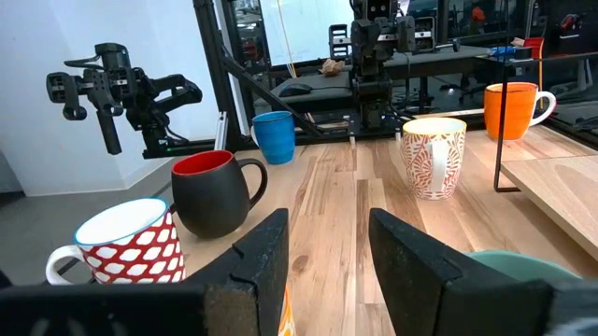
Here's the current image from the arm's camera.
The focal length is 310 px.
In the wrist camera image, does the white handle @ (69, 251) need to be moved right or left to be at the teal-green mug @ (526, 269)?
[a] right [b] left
[a] right

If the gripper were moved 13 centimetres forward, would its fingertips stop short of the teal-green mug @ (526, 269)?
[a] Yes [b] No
[b] No

